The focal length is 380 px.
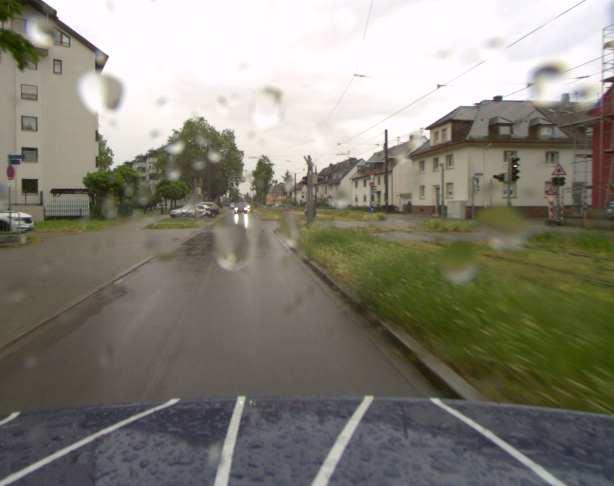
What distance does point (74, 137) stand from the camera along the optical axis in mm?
30770

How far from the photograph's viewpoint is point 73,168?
3102cm

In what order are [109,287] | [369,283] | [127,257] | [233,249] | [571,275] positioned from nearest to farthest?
[369,283] → [109,287] → [571,275] → [127,257] → [233,249]

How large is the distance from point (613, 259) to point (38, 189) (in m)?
36.7

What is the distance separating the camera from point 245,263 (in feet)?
35.0

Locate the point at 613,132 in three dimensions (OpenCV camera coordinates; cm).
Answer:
(1759, -667, 2532)

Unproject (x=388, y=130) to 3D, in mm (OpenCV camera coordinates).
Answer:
(10396, -15357, 52588)

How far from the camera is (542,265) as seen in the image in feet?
37.1

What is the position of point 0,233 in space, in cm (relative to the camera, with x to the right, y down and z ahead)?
(-1236, -30, 1325)

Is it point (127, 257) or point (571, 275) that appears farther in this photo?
point (127, 257)

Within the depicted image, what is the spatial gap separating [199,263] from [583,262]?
36.2 ft

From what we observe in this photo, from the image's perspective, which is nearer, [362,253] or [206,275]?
[206,275]

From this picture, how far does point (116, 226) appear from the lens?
23299 millimetres

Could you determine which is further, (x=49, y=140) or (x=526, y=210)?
(x=526, y=210)

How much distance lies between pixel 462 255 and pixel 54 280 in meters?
11.7

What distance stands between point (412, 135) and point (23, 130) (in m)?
53.4

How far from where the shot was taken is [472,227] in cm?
2219

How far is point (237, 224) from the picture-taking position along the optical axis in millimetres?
29345

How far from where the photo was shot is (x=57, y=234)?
1767 cm

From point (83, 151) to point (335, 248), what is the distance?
30.8m

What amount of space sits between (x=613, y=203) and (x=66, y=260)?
29.0 meters

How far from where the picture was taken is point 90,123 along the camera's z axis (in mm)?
31462

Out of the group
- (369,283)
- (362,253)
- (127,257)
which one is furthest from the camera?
(127,257)
